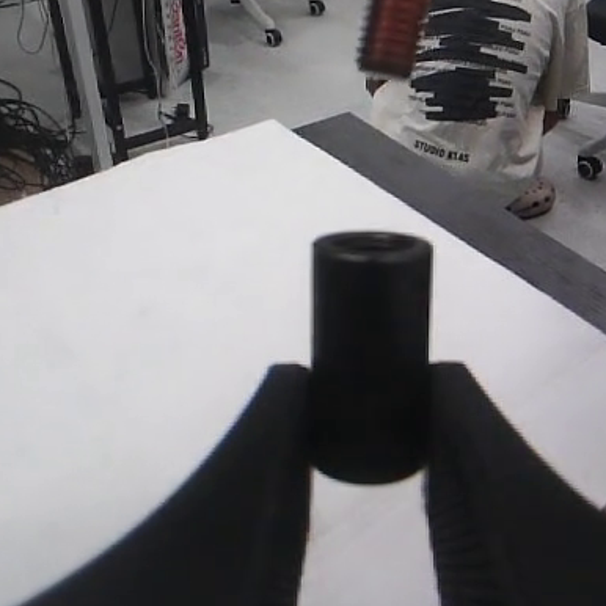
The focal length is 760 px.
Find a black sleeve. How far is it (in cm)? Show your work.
Location: (371, 339)
Edge pixels: (366, 484), (372, 231)
Size in pixels = √((372 − 366)² + (484 − 231)²) = 253 px
True size ≈ 3.6 cm
Distance = focal length × true size ÷ size in pixels = 760 × 3.6 ÷ 253 = 10.8 cm
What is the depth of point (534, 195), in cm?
191.9
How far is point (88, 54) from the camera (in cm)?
181.9
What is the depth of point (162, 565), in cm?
6.7
